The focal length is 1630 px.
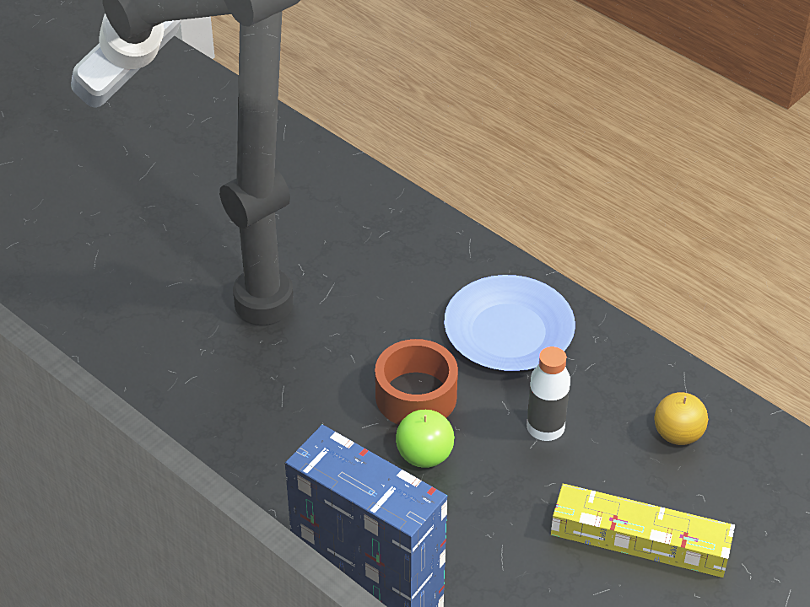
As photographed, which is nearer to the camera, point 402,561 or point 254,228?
point 402,561

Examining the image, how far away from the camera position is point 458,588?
5.718ft

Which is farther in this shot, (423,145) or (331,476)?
(423,145)

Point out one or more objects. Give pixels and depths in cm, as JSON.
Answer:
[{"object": "plate", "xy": [508, 321], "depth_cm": 200.6}]

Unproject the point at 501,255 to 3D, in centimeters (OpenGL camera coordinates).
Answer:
(12.4, 6.2, -209.2)

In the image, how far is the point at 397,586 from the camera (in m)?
1.603

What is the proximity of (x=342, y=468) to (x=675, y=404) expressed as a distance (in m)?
0.457

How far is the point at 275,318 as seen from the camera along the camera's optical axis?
1998 millimetres

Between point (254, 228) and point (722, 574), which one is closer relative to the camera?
point (722, 574)

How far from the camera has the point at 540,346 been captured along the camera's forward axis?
6.483ft

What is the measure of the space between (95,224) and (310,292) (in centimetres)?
31.2

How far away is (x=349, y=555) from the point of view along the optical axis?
63.92 inches

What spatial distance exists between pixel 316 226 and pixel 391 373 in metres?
0.285

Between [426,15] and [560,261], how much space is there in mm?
783

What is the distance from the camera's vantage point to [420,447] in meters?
1.813

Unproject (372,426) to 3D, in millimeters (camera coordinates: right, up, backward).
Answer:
(-38, -143, -1896)

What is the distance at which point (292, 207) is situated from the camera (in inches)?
84.70

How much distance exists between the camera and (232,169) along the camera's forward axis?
220.3 cm
